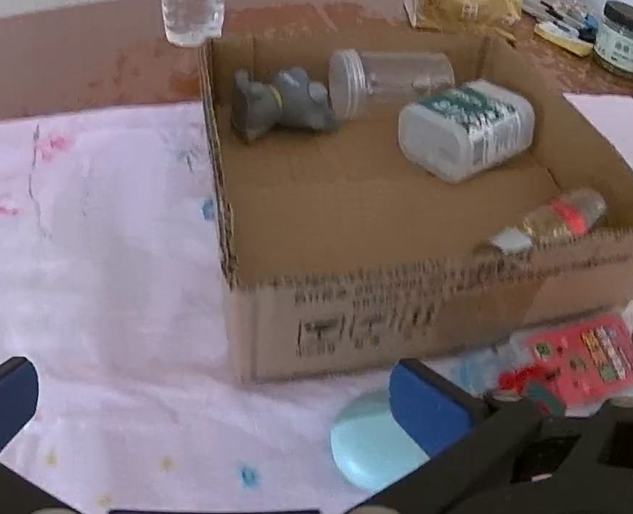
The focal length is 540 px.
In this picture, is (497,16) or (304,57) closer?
(304,57)

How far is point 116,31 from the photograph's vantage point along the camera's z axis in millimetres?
533

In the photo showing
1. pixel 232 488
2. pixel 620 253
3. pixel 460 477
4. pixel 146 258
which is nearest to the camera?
pixel 460 477

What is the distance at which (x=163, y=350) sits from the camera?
0.267m

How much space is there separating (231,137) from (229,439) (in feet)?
0.721

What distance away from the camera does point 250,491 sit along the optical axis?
0.226 metres

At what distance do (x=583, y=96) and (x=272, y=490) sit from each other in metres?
0.498

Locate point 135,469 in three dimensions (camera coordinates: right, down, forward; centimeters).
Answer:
(-7.9, 9.8, 22.3)

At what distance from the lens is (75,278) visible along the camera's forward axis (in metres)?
0.290

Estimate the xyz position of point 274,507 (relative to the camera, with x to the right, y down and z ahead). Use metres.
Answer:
(-0.015, 0.110, 0.222)

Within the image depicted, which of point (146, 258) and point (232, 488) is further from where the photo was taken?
point (146, 258)

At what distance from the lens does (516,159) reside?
38.0cm

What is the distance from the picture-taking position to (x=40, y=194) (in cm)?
33.7

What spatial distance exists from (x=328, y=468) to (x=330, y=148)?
0.743 ft

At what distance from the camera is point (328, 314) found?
0.746 feet

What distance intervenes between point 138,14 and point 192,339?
460 mm

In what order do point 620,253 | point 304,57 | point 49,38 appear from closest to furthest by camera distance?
1. point 620,253
2. point 304,57
3. point 49,38

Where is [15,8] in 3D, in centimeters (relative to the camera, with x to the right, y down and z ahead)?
(-72.9, -62.7, 109.7)

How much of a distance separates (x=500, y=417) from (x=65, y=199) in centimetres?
32.3

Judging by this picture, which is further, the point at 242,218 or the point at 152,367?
the point at 242,218

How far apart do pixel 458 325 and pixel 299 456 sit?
3.87 inches

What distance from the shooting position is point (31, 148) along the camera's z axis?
0.370m

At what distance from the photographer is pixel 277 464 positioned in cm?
23.6
